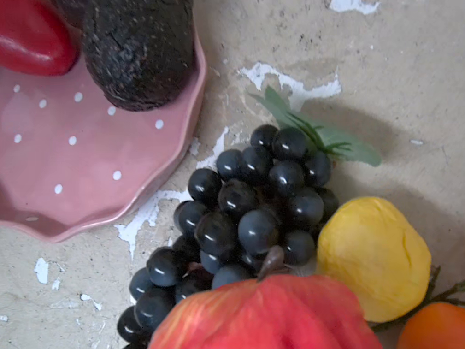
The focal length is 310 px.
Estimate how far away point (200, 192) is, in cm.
16.3
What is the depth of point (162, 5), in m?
0.165
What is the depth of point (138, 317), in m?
0.143
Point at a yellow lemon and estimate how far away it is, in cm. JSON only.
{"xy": [373, 253], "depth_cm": 13.0}
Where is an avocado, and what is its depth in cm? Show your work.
Location: (137, 45)
Opposite edges: (83, 34), (193, 30)
Apparent size = sqrt((193 - 83)^2 + (34 - 30)^2) = 110 px
True size ≈ 5.8 cm
Depth = focal length * true size / apparent size = 310 * 5.8 / 110 = 16.3 cm
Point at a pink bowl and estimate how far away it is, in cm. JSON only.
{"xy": [60, 159], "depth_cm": 22.0}
